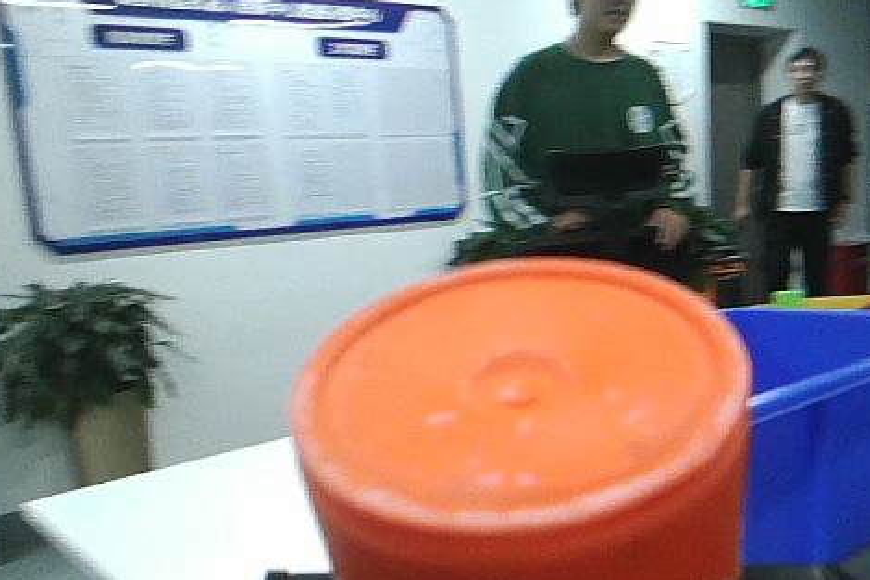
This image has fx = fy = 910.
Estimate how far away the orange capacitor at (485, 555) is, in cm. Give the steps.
Physical size ≈ 3.7 cm
Edge pixels: (332, 555), (737, 555)
Size in the image = 737 − 332 = 405 px
Depth = focal length × physical size / size in the image = 910 × 3.7 / 405 = 8.3 cm
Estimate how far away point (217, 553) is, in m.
0.969
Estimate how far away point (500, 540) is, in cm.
7.3
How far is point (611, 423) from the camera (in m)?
0.082
